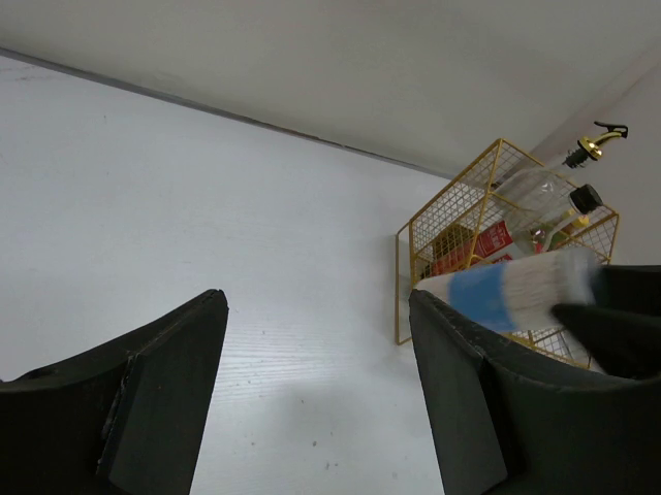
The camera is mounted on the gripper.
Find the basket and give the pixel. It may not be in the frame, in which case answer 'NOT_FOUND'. [454, 222]
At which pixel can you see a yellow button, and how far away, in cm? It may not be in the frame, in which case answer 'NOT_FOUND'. NOT_FOUND
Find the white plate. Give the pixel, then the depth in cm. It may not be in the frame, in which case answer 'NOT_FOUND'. NOT_FOUND
